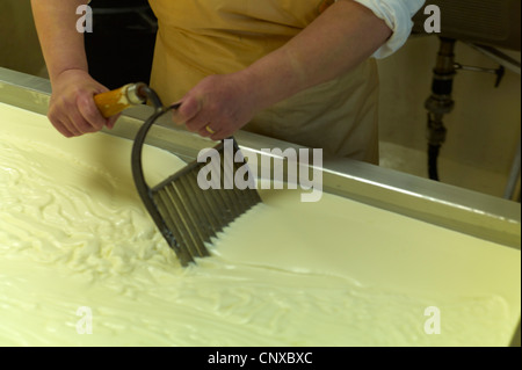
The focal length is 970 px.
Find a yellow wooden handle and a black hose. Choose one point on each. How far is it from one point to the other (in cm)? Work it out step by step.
Yellow wooden handle: pixel (118, 99), depth: about 160.1 cm
Black hose: pixel (433, 161), depth: about 272.1 cm
Difference in the image plane: about 71.8 cm
Depth difference = 272.1 - 160.1 = 112.0 cm
Straight-line distance = sqrt(difference in the image plane^2 + depth difference^2) = sqrt(71.8^2 + 112.0^2) = 133.0 cm
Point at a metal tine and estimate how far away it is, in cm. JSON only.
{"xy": [218, 196], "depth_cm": 167.0}
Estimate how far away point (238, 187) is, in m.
1.693
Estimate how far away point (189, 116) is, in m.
1.548
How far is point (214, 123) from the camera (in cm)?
158.6
